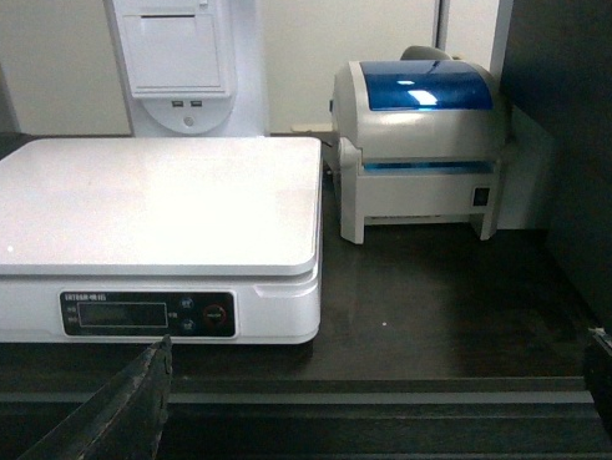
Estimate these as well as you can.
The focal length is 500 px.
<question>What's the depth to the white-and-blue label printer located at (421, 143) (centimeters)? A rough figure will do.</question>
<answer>Looks like 50 centimeters.</answer>
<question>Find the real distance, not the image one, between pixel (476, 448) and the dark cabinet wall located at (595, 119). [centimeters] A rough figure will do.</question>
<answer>28 centimeters</answer>
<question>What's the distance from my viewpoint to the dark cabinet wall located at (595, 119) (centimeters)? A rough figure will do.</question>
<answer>Roughly 32 centimeters from the viewpoint.</answer>
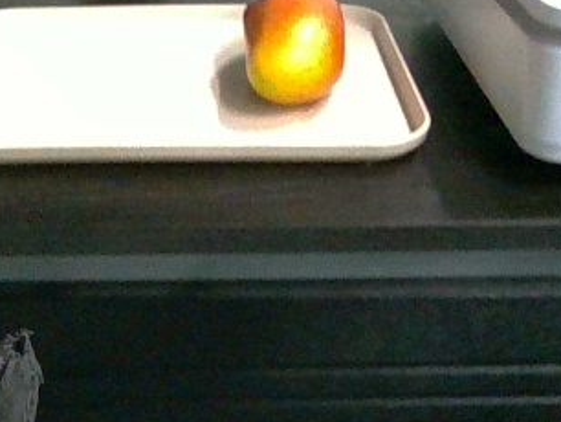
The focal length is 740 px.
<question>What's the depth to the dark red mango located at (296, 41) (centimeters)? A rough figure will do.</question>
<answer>Looks like 40 centimeters.</answer>
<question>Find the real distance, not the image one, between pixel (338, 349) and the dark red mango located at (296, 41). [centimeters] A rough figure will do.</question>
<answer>16 centimeters</answer>
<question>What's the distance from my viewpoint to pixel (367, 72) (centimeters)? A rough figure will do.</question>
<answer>Roughly 46 centimeters from the viewpoint.</answer>
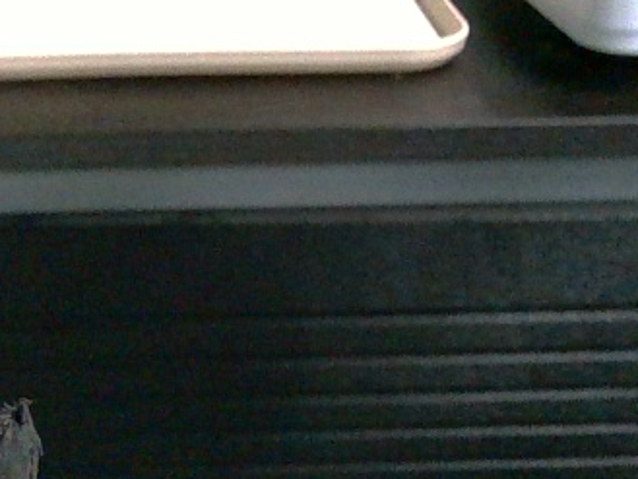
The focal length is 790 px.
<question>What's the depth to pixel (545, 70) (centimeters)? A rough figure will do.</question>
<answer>Looks like 35 centimeters.</answer>
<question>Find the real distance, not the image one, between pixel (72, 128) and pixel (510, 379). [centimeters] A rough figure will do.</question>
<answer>21 centimeters</answer>
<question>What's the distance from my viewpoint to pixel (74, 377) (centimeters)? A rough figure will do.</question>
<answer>Roughly 33 centimeters from the viewpoint.</answer>
